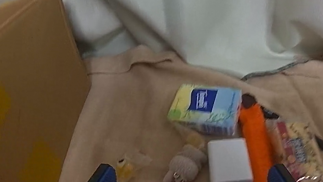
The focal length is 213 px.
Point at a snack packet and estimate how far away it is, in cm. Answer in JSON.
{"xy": [301, 154], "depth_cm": 17.0}
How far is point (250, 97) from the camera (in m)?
0.246
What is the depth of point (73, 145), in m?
0.224
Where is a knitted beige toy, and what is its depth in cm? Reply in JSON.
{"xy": [184, 166], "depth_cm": 18.8}
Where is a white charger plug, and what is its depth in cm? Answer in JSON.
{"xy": [229, 164], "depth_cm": 18.4}
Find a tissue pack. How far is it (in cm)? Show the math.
Pixel: (206, 109)
Opposite edges: (171, 104), (238, 114)
Apparent size = sqrt((238 - 171)^2 + (114 - 104)^2) = 68 px
Real size: about 7.3 cm
Depth = focal length * real size / apparent size = 213 * 7.3 / 68 = 22.9 cm
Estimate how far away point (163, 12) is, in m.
0.256
